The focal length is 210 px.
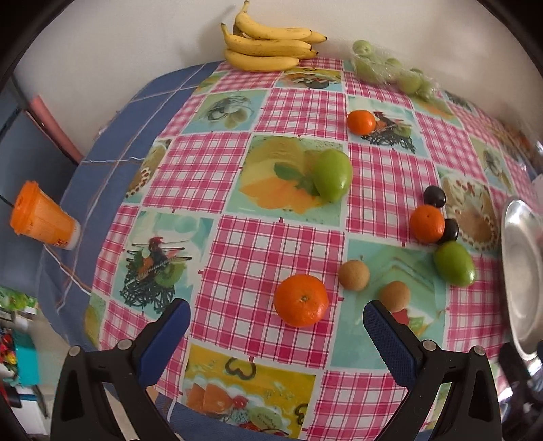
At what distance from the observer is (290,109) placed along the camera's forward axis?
261 millimetres

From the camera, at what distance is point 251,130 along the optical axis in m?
0.250

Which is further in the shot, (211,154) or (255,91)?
(255,91)

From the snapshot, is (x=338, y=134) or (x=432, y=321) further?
(x=338, y=134)

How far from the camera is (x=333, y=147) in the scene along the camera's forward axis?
22.6 centimetres

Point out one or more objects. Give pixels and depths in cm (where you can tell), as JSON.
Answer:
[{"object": "orange cup", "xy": [41, 217]}, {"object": "checked cloth", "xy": [258, 244], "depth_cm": 19.0}, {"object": "green mango", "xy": [454, 263]}]

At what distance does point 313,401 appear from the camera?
13.1 centimetres

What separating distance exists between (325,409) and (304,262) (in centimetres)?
13.4

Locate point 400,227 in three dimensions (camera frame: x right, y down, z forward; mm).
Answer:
(126, -12, 181)

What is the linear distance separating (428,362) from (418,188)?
209 millimetres

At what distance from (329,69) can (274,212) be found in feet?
1.172

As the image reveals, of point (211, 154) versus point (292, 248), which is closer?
point (292, 248)

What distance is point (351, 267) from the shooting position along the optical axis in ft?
0.503

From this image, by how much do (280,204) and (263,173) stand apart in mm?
45

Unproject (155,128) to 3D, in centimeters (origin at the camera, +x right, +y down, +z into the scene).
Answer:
(-21.4, -19.8, 29.1)

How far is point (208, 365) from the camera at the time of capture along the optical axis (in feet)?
0.499

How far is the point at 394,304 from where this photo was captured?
0.141 meters

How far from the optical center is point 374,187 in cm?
20.0
